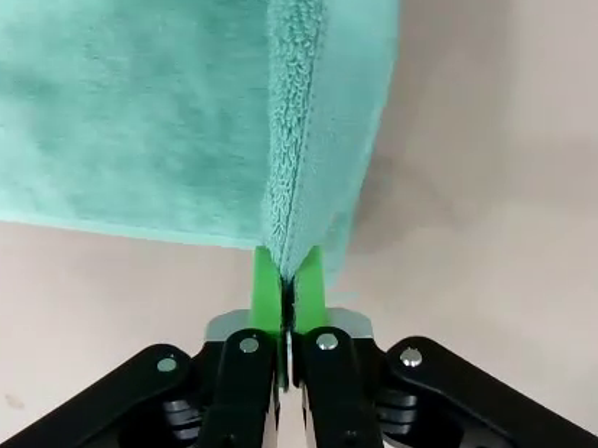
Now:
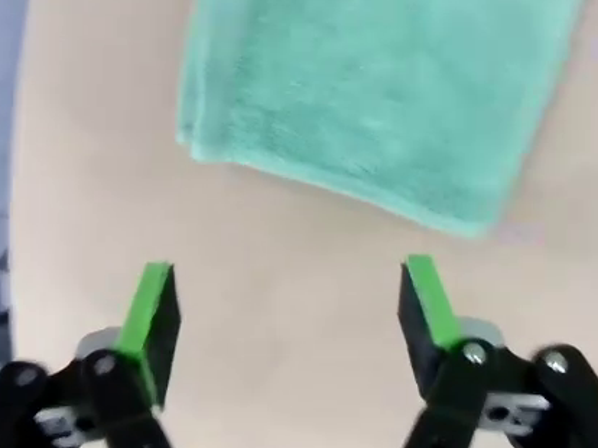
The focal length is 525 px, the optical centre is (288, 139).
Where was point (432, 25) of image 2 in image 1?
[86, 63]
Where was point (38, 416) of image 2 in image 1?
on the gripper
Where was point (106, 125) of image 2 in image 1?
out of view
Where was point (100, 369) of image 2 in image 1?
on the gripper
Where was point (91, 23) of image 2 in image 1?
out of view
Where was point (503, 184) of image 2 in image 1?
[214, 202]
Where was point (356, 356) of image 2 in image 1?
hidden
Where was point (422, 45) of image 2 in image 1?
[85, 85]
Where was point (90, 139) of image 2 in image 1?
out of view
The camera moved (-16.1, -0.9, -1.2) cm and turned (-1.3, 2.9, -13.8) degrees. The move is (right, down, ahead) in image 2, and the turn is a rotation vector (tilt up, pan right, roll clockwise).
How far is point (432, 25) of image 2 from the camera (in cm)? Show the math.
Match in image 1: (86, 63)
Lens distortion: too large to triangulate
Depth ≈ 23.6 cm
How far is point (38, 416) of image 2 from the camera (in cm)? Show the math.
Match in image 1: it moves with the camera, so can't triangulate
Depth ≈ 8.6 cm
